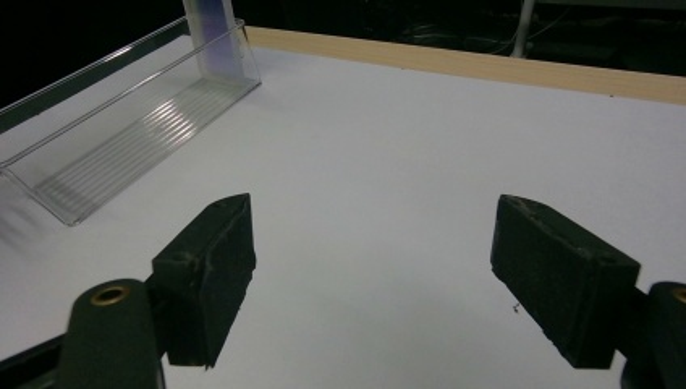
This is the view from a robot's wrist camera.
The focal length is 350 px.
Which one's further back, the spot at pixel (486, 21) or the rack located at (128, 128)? The spot at pixel (486, 21).
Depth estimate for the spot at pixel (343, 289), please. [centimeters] 22.2 cm.
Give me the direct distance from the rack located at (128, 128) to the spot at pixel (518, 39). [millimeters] 1539 mm.
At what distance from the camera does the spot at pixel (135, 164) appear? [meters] 0.347 m.
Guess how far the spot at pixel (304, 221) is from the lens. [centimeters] 26.6 cm.
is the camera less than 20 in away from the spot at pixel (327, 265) Yep.
